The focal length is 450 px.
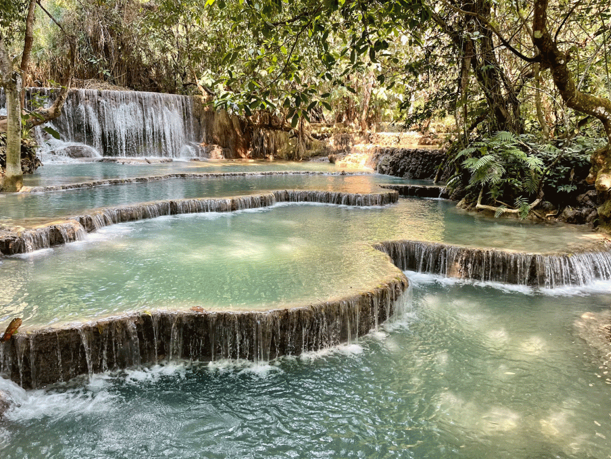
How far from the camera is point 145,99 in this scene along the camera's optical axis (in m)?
19.4

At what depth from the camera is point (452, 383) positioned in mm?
4063

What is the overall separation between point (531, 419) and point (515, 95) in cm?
806

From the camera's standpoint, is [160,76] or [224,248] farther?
[160,76]

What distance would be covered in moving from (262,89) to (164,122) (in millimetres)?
18161

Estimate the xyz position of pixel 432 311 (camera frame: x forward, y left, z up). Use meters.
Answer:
(5.48, -1.54, -1.00)

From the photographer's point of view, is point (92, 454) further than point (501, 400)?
No

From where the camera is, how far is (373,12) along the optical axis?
4207 mm

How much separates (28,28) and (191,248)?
620cm

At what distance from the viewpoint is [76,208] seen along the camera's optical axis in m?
8.26

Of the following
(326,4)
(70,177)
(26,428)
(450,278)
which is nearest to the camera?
(326,4)

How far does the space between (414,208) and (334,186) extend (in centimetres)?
258

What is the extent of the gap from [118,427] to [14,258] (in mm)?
3747

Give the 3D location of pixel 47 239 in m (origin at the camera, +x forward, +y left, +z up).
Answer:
(6.46, 3.76, -0.14)

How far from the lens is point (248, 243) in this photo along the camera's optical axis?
6.85m

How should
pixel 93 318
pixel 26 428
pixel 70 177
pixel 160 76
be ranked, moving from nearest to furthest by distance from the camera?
pixel 26 428 < pixel 93 318 < pixel 70 177 < pixel 160 76

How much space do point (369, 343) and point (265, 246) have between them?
8.10 ft

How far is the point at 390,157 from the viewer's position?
52.9 feet

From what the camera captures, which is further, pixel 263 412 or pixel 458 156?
pixel 458 156

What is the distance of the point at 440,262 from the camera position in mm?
6618

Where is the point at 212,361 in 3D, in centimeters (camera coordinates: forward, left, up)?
(427, 89, -126)

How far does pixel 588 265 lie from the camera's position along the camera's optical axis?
6.53 metres

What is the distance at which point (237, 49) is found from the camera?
330 centimetres
